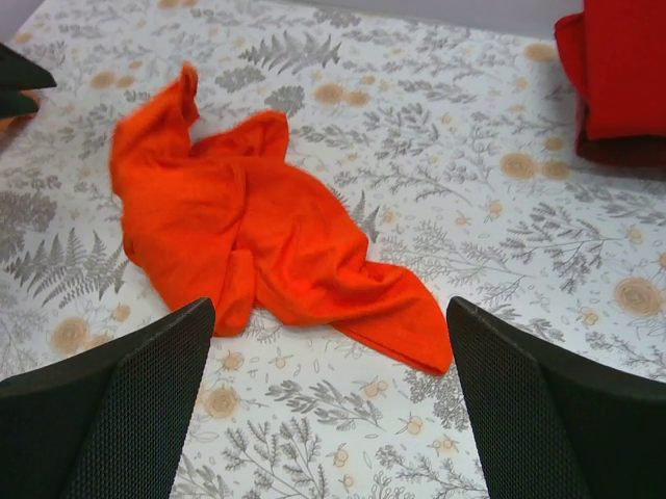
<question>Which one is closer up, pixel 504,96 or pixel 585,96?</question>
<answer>pixel 585,96</answer>
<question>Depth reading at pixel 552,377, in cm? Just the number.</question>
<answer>7.9</answer>
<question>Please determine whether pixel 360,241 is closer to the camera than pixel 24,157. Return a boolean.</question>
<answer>True</answer>
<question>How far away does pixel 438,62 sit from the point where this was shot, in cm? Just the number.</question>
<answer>56.0</answer>
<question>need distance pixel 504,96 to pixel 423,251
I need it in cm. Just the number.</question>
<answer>25.1</answer>
